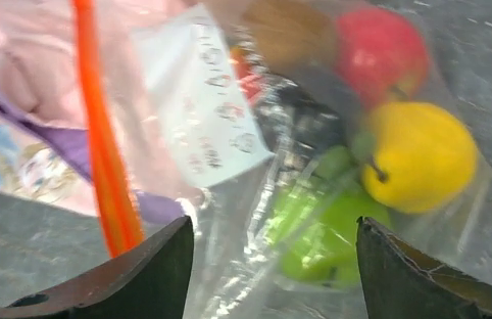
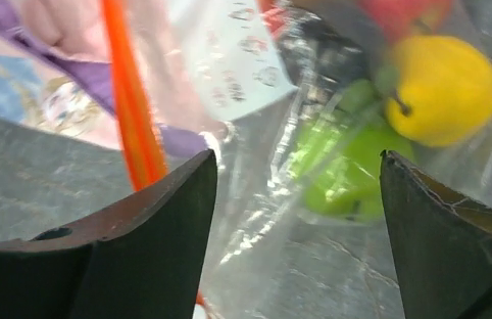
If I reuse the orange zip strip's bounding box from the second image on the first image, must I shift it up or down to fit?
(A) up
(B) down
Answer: B
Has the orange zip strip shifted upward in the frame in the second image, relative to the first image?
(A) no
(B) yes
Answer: B
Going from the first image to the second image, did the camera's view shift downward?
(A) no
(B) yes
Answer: B
